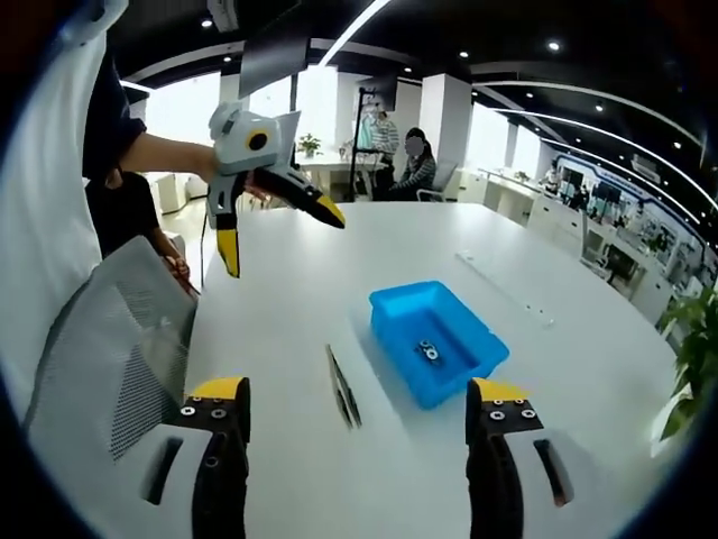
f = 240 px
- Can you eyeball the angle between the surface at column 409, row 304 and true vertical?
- 9°
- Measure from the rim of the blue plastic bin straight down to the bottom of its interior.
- 5.1 cm
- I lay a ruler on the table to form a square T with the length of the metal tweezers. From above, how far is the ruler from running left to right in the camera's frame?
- 21°
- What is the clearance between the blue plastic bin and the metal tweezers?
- 5.8 cm
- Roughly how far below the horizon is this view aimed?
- 31°
